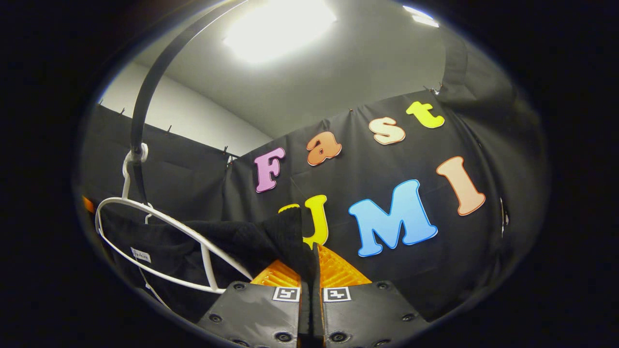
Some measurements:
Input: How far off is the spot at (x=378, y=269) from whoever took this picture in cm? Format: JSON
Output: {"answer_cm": 48.2}
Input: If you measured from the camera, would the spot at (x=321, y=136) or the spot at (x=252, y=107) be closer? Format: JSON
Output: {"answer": "spot at (x=321, y=136)"}
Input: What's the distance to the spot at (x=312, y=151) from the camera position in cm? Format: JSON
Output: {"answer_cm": 94.9}
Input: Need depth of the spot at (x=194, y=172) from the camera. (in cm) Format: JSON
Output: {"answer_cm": 109.8}
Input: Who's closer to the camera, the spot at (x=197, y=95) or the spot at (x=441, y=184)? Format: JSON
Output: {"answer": "spot at (x=441, y=184)"}
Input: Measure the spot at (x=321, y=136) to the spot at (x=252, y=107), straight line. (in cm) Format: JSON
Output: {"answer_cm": 158.8}
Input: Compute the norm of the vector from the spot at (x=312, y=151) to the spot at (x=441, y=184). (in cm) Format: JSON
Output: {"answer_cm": 75.0}
